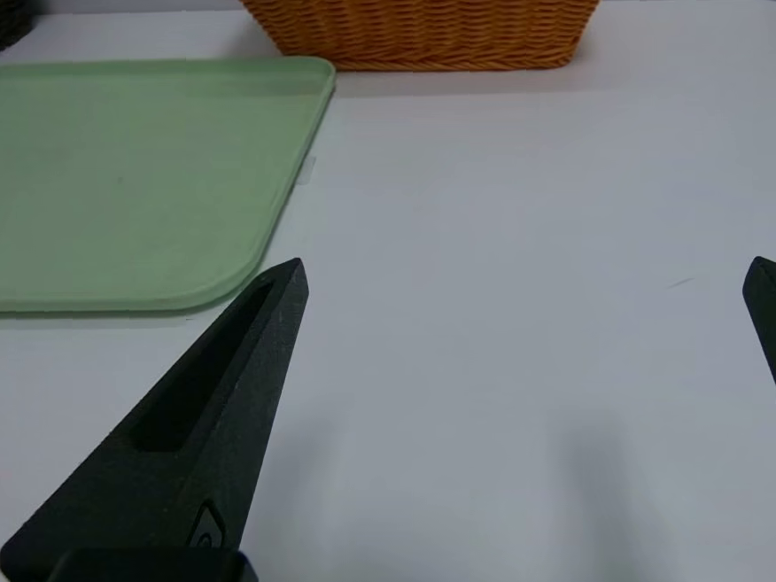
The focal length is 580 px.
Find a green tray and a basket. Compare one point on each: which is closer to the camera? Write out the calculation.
Green tray: at (101, 172), depth ≈ 32.8 cm
Basket: at (376, 24), depth ≈ 41.6 cm
Compare the depths: 32.8 < 41.6
Closer to the camera: green tray
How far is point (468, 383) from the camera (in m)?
0.219
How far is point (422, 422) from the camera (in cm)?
20.6
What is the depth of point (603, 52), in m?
0.486
